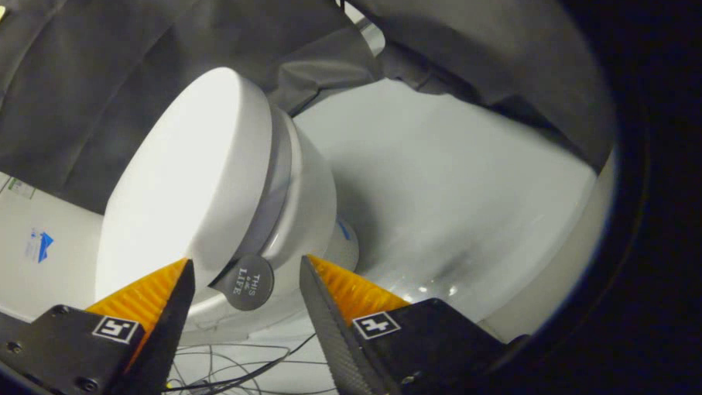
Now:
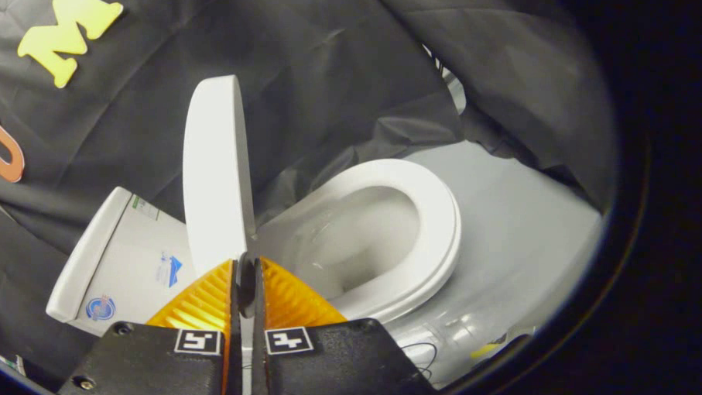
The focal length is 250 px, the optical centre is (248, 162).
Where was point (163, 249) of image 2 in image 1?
[34, 225]
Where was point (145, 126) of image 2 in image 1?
[40, 112]
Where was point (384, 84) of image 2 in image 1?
[277, 28]
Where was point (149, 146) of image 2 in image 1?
[47, 131]
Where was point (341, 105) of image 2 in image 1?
[232, 57]
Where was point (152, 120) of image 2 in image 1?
[44, 105]
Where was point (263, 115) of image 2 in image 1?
[146, 79]
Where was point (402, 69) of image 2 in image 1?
[294, 9]
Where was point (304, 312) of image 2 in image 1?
on the gripper
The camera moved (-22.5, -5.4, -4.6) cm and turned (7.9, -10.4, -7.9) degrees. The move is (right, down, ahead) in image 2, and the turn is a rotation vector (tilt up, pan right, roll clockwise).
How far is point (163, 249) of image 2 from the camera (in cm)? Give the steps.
Match in image 1: (34, 225)
Lens distortion: too large to triangulate
Estimated depth ≈ 45.1 cm
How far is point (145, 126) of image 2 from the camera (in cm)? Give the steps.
Match in image 1: (40, 112)
Lens distortion: too large to triangulate
Estimated depth ≈ 85.0 cm
